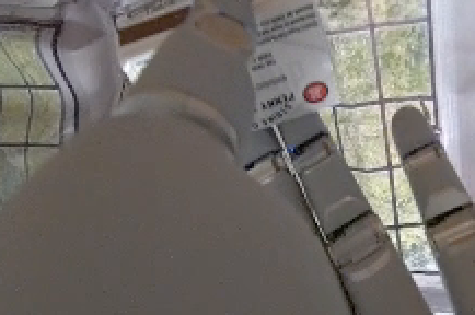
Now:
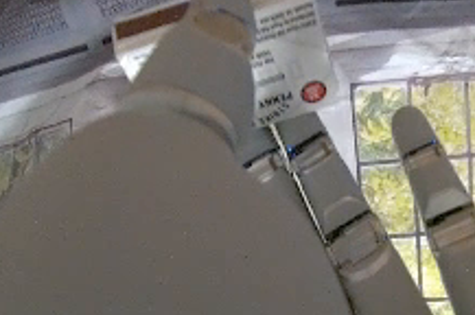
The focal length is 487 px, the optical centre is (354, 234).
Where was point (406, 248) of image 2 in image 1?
out of view
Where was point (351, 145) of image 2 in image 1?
out of view
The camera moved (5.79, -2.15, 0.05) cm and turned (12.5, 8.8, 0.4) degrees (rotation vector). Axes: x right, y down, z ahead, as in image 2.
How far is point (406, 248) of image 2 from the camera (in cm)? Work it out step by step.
Same point in image 1: out of view, so can't triangulate
Estimated depth: about 48.4 cm
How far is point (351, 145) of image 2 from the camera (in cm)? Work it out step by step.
Same point in image 1: out of view, so can't triangulate
Estimated depth: about 46.8 cm
